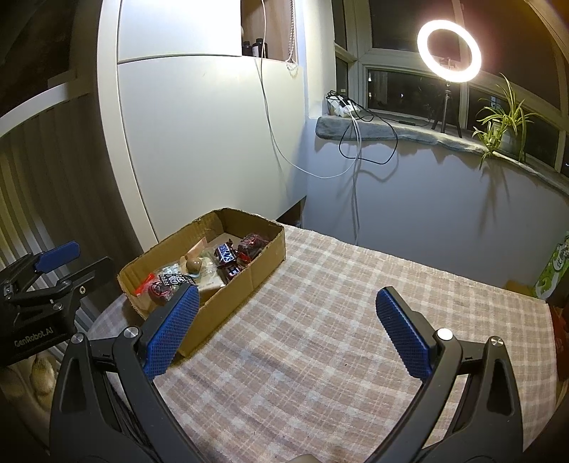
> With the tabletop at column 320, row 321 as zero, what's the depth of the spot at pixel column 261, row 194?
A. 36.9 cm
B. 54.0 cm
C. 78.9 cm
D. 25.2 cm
A
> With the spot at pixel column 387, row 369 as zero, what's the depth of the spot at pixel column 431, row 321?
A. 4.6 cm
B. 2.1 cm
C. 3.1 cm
A
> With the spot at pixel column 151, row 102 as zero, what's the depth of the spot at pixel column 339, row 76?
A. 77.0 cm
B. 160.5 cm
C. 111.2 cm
A
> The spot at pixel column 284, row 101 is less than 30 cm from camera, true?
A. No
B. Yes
A
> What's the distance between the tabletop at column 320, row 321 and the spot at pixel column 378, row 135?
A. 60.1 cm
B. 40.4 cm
A
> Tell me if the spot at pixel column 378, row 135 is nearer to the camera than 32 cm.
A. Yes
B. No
B
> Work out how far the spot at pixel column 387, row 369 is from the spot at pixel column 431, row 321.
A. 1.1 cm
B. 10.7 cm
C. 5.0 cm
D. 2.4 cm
B
